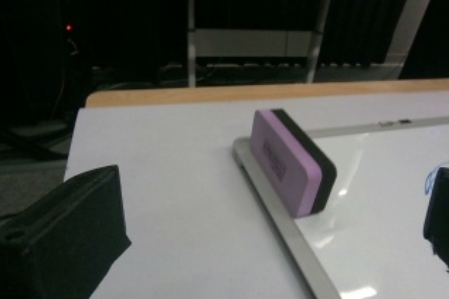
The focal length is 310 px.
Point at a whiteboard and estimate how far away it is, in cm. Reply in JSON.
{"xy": [385, 289], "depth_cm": 21.5}
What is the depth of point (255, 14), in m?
1.884
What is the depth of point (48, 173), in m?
1.218
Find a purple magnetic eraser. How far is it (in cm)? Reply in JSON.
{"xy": [300, 170], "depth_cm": 23.9}
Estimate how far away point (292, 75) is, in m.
2.337
